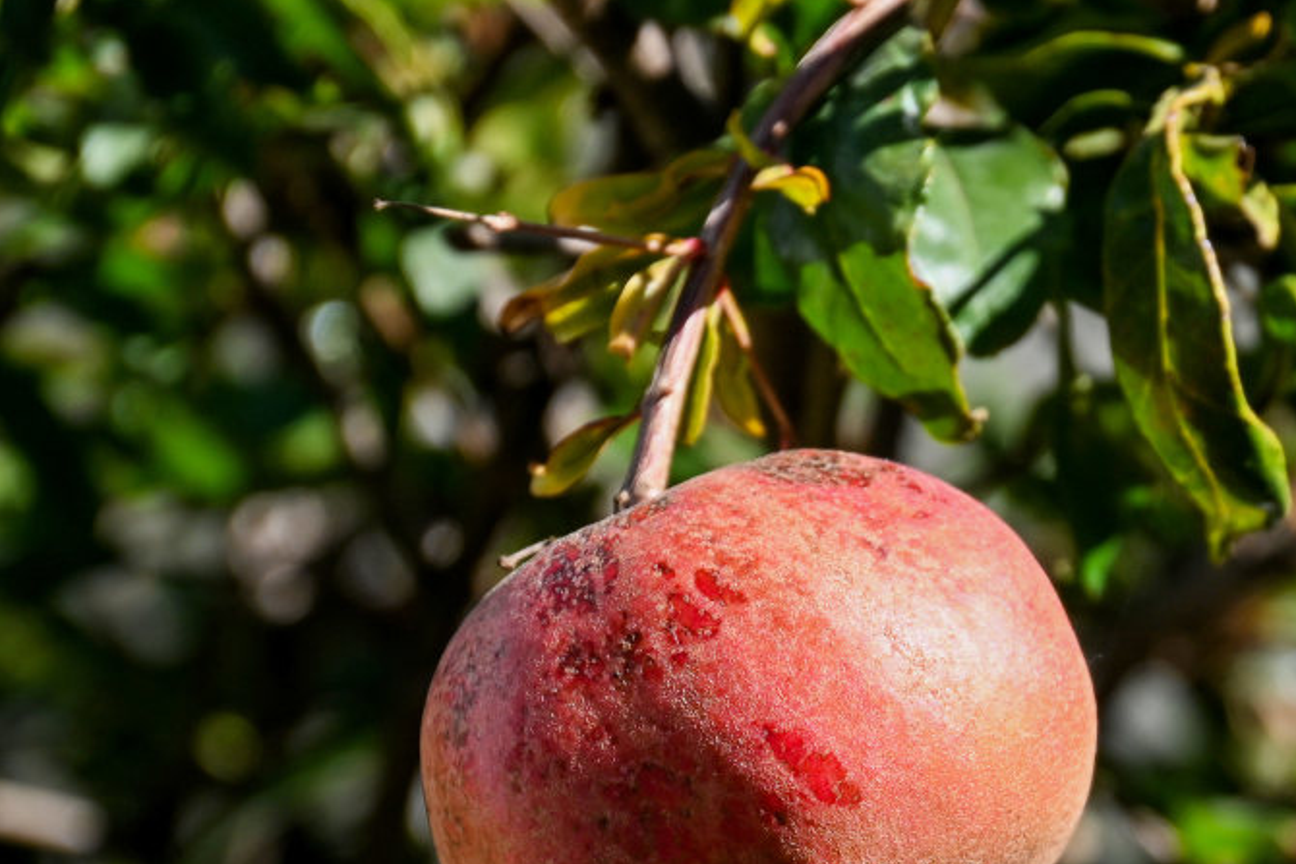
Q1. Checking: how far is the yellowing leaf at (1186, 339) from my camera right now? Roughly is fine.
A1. 17 in

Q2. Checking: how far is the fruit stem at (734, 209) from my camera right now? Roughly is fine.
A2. 17 in

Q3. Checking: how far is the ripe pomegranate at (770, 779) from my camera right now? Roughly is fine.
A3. 15 in

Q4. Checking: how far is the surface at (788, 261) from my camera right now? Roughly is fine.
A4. 18 in

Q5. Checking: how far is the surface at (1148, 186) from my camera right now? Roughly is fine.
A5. 17 in

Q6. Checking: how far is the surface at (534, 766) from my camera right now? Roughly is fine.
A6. 15 in

